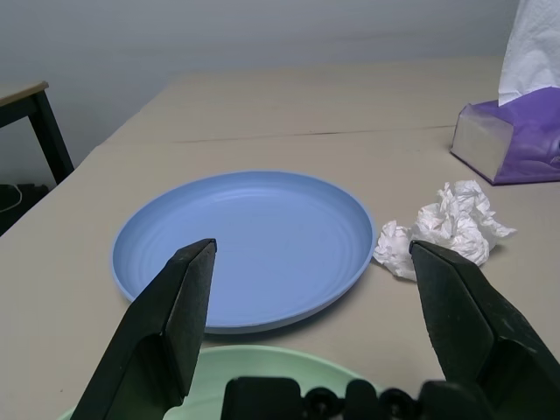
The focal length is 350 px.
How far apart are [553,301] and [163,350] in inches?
9.50

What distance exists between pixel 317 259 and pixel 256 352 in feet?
0.293

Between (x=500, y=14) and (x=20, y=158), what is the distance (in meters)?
2.155

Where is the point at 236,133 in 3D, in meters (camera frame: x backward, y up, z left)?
(-0.532, 0.122, 0.070)

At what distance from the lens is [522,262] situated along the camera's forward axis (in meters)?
0.246

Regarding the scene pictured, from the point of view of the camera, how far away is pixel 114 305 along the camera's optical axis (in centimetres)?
23.1

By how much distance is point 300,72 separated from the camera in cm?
95.9

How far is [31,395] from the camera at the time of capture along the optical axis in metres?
0.178

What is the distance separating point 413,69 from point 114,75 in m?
1.144

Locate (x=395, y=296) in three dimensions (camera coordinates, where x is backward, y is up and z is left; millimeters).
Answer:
(-225, -56, -75)

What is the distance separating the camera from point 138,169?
0.432 m

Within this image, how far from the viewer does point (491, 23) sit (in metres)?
1.247

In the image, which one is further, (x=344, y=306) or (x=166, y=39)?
(x=166, y=39)

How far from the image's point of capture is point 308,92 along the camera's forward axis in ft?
2.444

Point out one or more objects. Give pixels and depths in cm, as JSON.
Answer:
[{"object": "crumpled tissue", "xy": [441, 232], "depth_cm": 22.8}, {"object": "blue plate", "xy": [246, 249], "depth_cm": 26.7}]

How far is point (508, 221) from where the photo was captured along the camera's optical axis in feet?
0.952

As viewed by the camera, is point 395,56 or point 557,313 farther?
point 395,56

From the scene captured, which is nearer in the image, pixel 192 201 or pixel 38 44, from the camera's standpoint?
pixel 192 201
